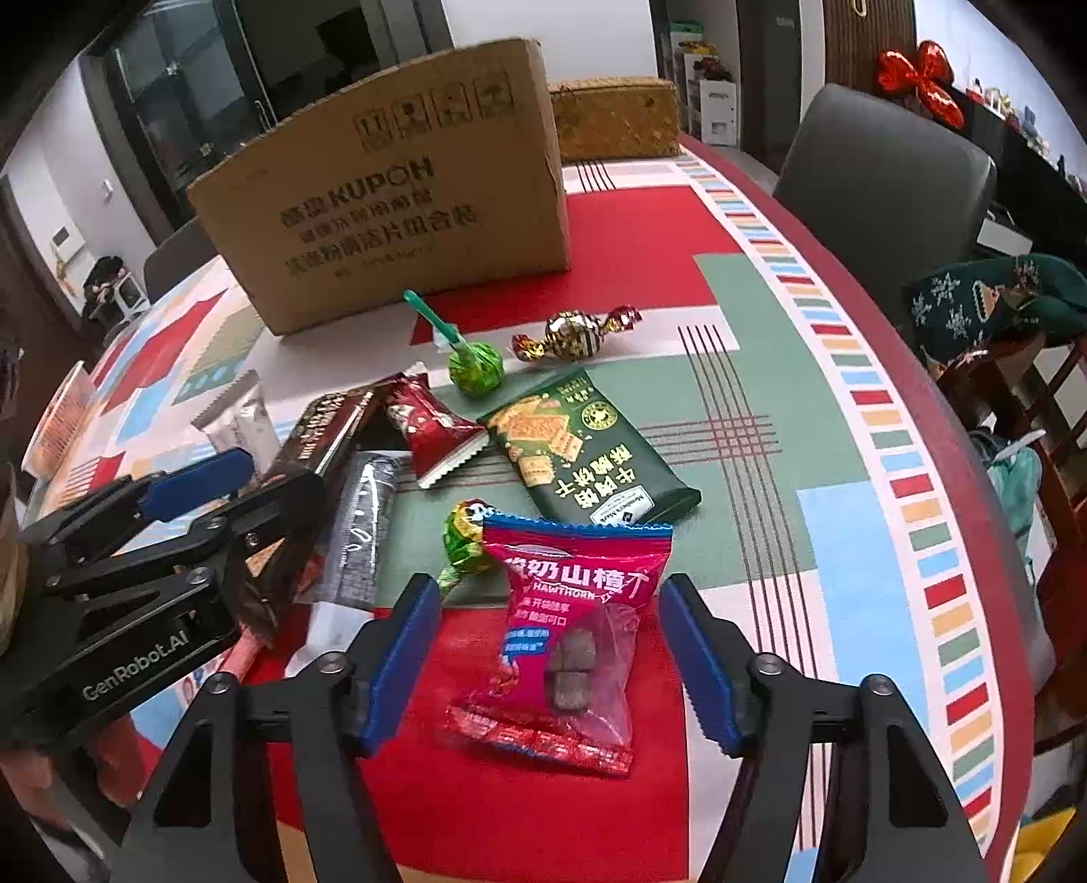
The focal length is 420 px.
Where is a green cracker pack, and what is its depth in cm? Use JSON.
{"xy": [585, 449], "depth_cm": 15.5}
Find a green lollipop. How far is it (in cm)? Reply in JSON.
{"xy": [476, 364], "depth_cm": 17.9}
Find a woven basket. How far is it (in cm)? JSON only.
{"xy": [612, 123], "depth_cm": 33.4}
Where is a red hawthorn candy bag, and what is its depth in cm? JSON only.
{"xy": [578, 612], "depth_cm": 10.6}
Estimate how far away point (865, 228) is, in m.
0.405
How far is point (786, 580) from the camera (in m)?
0.126
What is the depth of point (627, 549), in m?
0.122
